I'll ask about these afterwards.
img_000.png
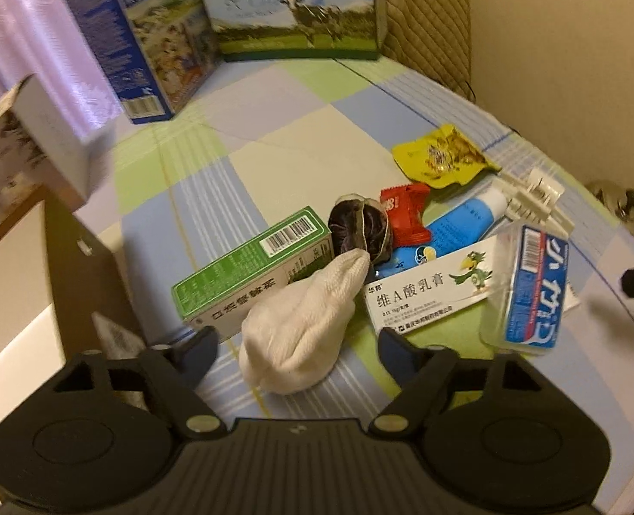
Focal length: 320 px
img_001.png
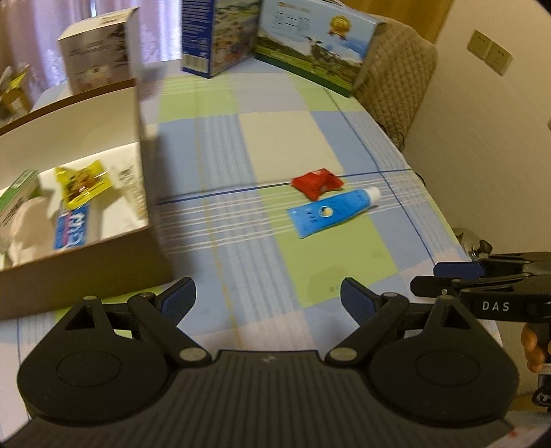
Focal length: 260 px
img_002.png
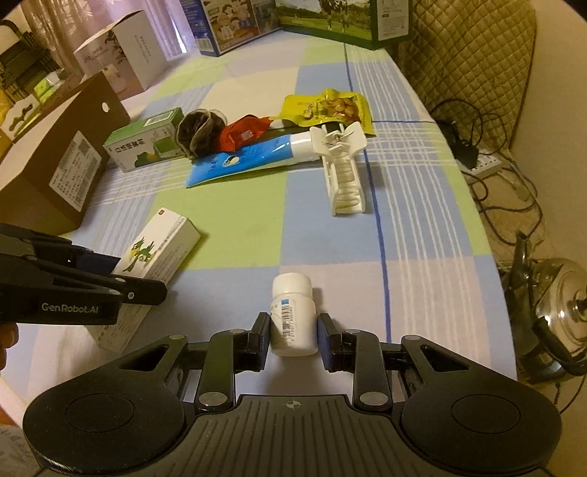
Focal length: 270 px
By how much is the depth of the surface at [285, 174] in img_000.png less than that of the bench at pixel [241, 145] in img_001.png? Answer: 0.077m.
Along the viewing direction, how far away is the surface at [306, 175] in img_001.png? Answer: Around 0.351m.
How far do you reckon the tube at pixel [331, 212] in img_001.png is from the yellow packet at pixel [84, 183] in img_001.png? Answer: Around 0.324m.
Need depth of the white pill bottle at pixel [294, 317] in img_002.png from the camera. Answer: Around 0.131m.
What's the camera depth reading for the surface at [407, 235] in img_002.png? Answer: Around 0.190m.
